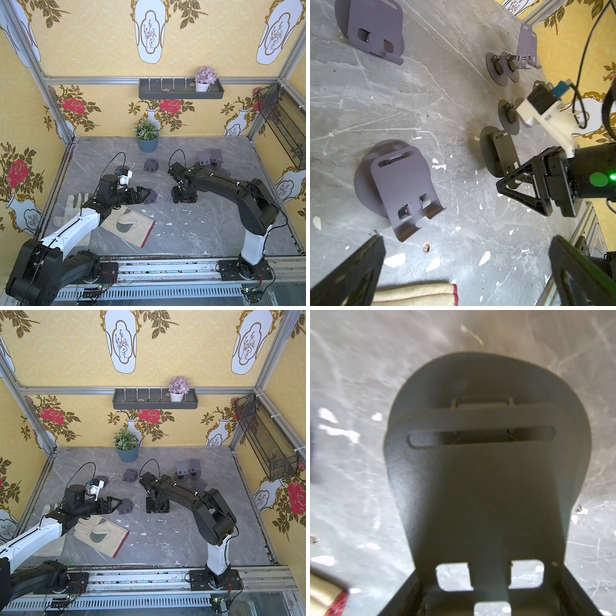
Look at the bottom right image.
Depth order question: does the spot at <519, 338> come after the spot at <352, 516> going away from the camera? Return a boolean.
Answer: False
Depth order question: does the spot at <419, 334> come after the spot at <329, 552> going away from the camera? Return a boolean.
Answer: False
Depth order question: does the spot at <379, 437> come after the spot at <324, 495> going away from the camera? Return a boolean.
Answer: False
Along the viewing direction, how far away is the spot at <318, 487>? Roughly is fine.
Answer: Roughly 0.14 meters.
